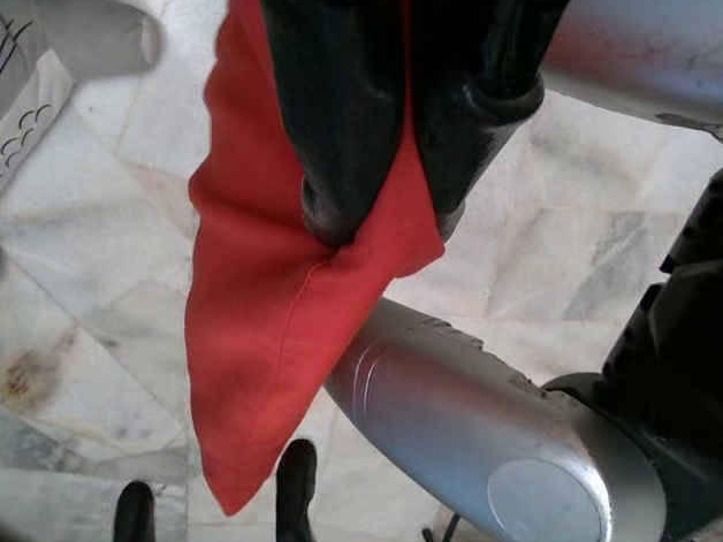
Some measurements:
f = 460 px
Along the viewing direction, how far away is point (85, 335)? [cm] 86.5
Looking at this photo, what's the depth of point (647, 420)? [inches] 8.9
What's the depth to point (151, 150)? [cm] 72.9
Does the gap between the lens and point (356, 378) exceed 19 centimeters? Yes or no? yes
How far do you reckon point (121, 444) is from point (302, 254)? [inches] 43.0
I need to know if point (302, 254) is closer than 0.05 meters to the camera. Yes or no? no
